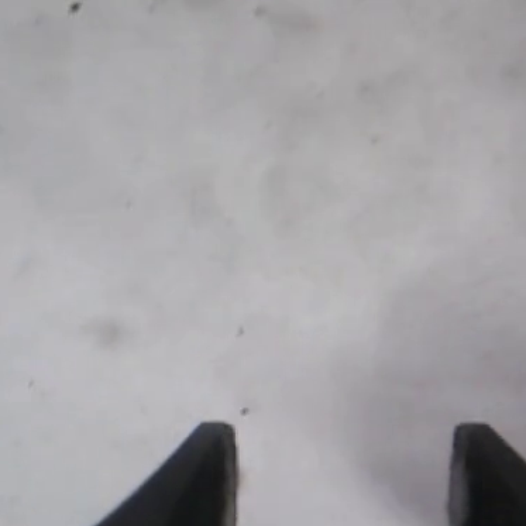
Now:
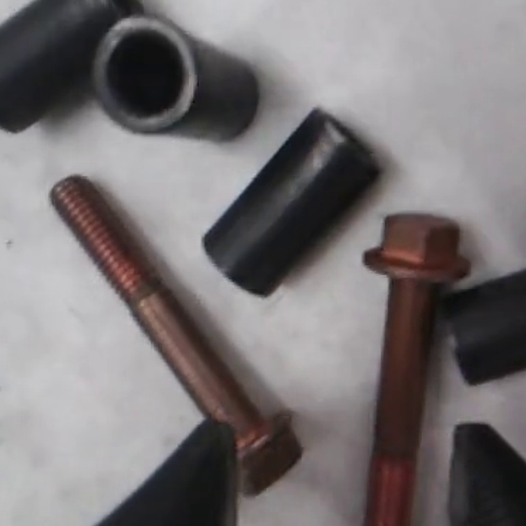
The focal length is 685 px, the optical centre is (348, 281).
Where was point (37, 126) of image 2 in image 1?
out of view
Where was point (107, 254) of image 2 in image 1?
out of view
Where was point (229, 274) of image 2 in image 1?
out of view
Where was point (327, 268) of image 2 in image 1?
out of view
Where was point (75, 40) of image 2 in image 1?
out of view
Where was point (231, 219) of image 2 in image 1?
out of view
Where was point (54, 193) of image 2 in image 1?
out of view
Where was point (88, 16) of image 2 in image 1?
out of view
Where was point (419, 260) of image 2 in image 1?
out of view
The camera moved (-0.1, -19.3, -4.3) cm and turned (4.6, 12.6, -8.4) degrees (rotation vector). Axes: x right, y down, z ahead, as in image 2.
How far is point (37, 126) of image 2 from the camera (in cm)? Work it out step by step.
Match in image 1: out of view, so can't triangulate
Depth by eye ≈ 14.7 cm
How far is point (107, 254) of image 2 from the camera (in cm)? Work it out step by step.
Match in image 1: out of view, so can't triangulate
Depth by eye ≈ 14.1 cm
